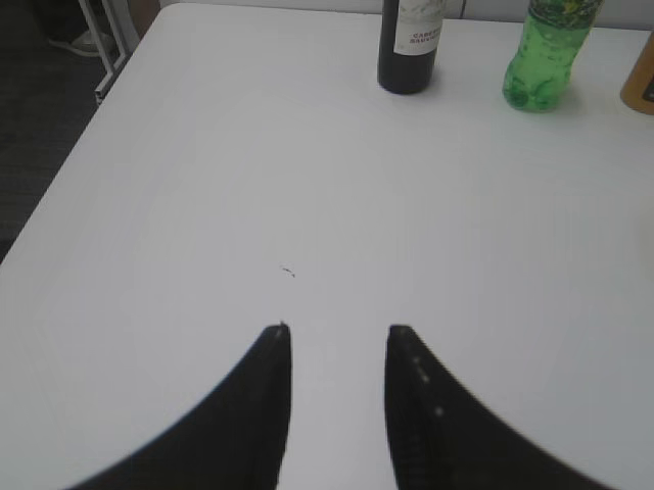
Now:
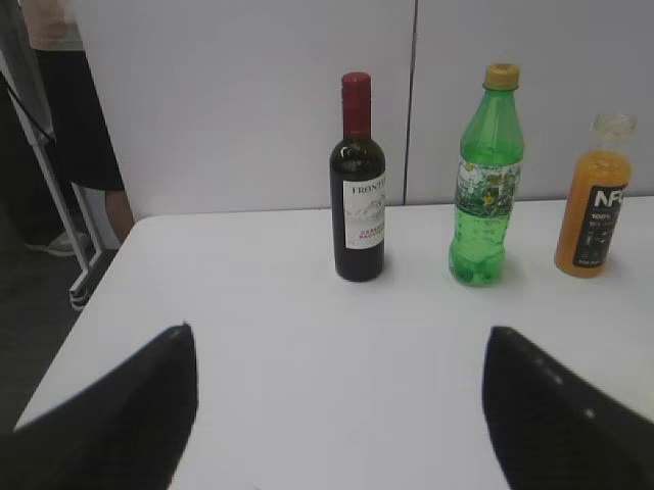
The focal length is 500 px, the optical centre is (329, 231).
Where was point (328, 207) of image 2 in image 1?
[378, 12]
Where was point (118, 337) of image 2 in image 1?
[147, 122]
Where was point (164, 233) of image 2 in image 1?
[193, 20]
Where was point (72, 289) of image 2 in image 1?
[97, 90]
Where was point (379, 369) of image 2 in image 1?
[413, 182]
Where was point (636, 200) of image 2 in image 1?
out of view
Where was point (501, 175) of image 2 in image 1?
out of view
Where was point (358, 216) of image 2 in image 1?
[413, 14]
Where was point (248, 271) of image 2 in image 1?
[283, 71]
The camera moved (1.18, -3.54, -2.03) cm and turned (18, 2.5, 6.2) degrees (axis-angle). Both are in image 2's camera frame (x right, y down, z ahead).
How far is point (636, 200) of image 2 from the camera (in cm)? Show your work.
In image 1: out of view, so can't triangulate
Depth by eye ≈ 71.4 cm
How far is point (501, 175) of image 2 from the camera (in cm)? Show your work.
In image 1: out of view, so can't triangulate
Depth by eye ≈ 47.0 cm
